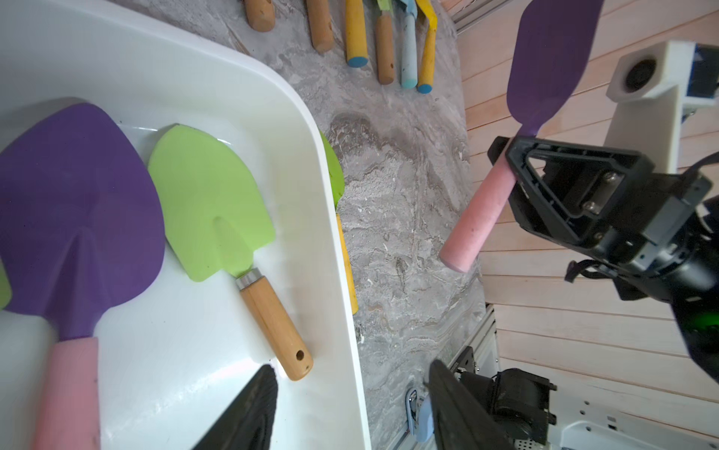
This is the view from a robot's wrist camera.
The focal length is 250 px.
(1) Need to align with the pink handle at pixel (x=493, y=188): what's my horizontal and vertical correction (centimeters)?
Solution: 9.6 cm right, 3.4 cm up.
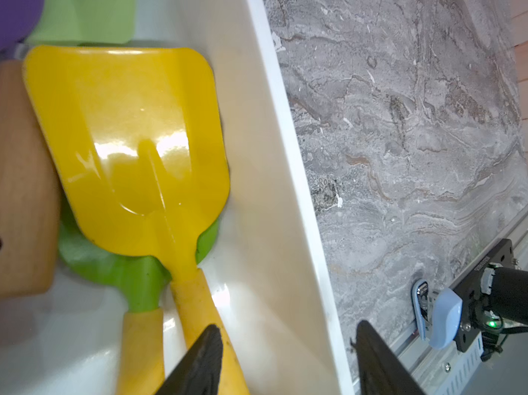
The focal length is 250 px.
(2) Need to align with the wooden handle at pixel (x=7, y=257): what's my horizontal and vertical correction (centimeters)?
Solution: 9.0 cm left, 3.5 cm up.
